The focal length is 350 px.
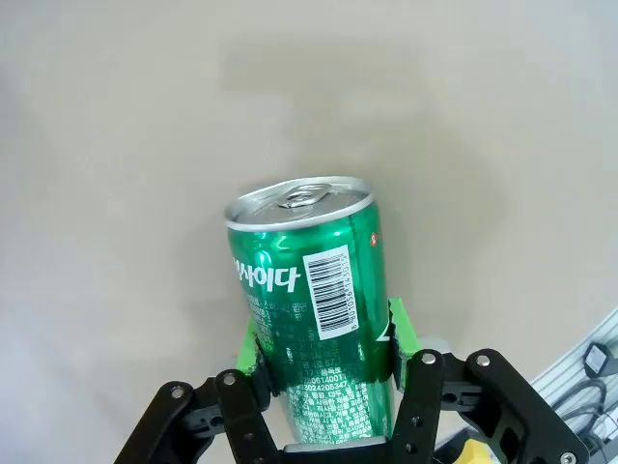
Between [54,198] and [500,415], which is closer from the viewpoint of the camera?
[500,415]

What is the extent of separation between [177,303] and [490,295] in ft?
0.519

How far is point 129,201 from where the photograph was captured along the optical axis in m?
0.138

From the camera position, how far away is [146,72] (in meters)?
0.119

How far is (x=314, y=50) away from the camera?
0.398 ft

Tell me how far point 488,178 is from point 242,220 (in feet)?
0.360

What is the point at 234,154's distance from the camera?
13.4 centimetres

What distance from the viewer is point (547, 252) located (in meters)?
0.160

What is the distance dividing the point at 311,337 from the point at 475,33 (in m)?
0.139

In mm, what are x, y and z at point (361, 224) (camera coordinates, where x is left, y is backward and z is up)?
(-16, -106, 4)

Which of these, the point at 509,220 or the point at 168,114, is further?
the point at 509,220

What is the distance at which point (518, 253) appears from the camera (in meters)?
0.159

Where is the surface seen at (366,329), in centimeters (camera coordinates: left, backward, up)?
(-1.9, -11.5, -3.1)

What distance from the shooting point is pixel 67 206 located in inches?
5.36

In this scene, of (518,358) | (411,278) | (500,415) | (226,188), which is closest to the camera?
(500,415)

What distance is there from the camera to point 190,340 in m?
0.165

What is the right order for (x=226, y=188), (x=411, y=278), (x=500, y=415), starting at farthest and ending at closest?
(x=411, y=278), (x=226, y=188), (x=500, y=415)

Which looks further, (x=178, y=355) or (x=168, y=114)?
(x=178, y=355)

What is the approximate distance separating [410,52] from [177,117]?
3.81 inches

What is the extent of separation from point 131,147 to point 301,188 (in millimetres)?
74

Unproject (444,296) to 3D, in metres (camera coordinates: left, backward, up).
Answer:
(-0.067, -0.165, -0.029)

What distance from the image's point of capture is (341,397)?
11.9 centimetres

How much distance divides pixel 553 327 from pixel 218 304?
20.1 cm
